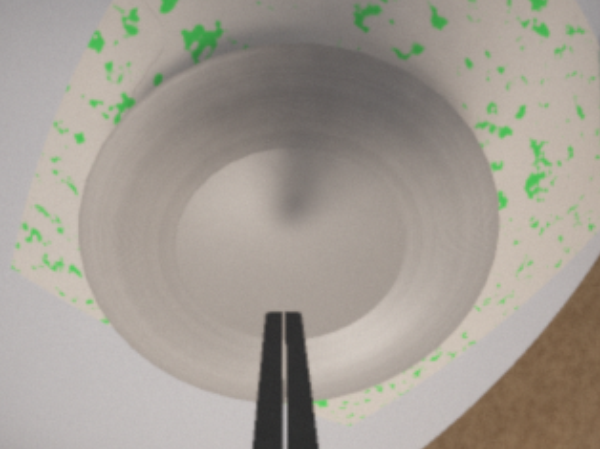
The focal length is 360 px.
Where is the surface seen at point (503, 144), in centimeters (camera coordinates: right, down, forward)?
(10.5, -4.3, 16.1)

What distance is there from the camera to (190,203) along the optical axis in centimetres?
16.2

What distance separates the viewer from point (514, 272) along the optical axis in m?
0.20

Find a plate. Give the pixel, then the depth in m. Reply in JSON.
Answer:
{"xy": [289, 218], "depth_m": 0.170}

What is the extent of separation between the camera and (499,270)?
0.20 meters

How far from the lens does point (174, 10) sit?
122 millimetres

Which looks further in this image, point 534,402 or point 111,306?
point 534,402

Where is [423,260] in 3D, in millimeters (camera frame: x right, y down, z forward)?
(67, 19, 184)

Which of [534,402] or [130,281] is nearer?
[130,281]

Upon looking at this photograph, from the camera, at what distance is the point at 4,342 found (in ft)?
0.69

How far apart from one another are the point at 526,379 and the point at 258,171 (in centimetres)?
61.1

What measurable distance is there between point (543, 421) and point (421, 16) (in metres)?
0.61

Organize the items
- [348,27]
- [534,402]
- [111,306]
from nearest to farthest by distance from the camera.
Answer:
[348,27]
[111,306]
[534,402]

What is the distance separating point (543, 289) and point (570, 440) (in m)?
0.39

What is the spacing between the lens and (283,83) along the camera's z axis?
0.415 feet

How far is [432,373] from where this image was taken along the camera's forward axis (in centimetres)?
25.2

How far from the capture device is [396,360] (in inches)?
8.21

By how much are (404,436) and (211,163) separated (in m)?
0.33
